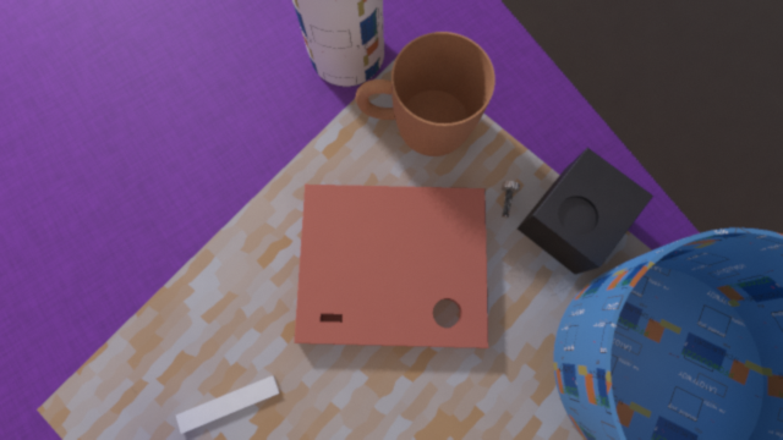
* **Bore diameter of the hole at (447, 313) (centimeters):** 2 cm
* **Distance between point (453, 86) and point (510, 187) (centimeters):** 10 cm
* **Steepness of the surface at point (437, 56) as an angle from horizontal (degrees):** 87°
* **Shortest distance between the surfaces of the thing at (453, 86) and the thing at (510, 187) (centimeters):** 5 cm
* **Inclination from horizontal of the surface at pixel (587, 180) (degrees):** 0°
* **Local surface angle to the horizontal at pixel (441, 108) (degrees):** 0°
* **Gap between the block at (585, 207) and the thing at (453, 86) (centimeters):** 7 cm
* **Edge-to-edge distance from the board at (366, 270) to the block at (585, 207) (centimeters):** 3 cm
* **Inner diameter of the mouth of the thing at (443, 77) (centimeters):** 7 cm
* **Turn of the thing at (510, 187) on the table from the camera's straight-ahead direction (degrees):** 13°
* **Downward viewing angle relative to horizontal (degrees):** 77°
